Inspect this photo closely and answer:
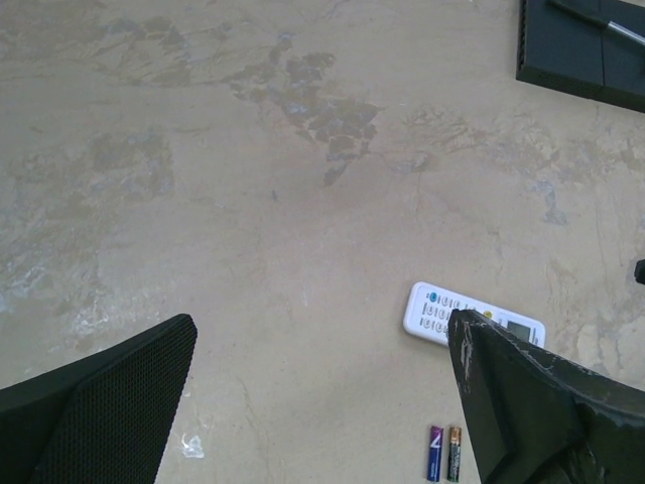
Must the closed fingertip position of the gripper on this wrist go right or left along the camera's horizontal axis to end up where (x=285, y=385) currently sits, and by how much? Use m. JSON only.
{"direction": "left", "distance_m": 0.033}

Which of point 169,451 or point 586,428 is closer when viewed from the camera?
point 586,428

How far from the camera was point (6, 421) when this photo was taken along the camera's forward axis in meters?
0.071

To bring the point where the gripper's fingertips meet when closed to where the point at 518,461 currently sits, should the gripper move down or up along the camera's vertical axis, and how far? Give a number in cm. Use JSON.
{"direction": "down", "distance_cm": 2.7}

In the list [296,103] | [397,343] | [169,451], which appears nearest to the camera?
[169,451]

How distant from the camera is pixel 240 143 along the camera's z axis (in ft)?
1.487

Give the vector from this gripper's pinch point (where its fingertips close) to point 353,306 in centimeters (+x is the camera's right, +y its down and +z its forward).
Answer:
(2.7, 3.4, 25.3)

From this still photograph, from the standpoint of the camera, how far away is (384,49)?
0.517 metres

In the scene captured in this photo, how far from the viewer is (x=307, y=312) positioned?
396mm

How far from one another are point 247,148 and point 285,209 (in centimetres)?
7.9

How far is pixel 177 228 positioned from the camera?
0.415 metres

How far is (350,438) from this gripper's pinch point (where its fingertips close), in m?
0.255

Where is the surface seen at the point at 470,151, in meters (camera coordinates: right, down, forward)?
(0.166, -0.101, 0.475)

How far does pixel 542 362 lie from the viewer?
9.6cm

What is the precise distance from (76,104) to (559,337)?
1.763ft

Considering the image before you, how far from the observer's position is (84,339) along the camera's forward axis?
373 millimetres

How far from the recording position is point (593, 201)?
18.37 inches

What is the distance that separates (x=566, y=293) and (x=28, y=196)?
20.83 inches

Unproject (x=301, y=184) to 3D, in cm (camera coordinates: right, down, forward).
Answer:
(-2.0, -5.9, 44.2)

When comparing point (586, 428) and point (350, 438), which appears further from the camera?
point (350, 438)

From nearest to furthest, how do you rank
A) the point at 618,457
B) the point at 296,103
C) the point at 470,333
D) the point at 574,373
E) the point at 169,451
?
the point at 618,457
the point at 574,373
the point at 470,333
the point at 169,451
the point at 296,103

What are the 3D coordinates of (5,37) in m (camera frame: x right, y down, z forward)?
(-0.333, -0.215, 0.476)

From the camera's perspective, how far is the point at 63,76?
1.524 feet

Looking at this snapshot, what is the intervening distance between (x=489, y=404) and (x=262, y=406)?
27.9 cm

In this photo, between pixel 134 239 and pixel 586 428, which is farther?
pixel 134 239

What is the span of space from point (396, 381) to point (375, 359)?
27 millimetres

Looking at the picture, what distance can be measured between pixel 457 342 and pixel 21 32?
55.9cm
